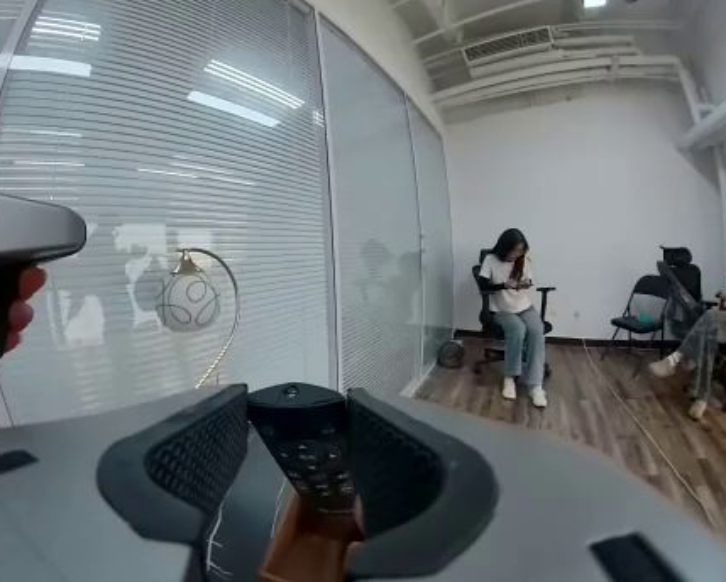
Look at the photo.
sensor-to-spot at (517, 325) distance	192 cm
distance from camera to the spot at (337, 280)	105 cm
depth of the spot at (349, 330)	116 cm
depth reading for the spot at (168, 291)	37 cm
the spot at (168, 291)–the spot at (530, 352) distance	223 cm
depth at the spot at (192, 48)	46 cm
